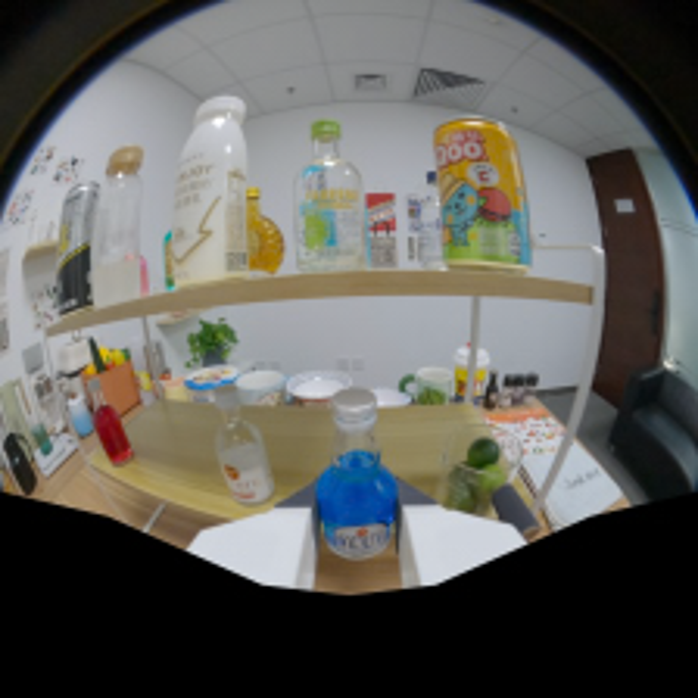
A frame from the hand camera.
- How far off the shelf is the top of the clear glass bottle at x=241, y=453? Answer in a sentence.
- Its top is 9.3 cm up.
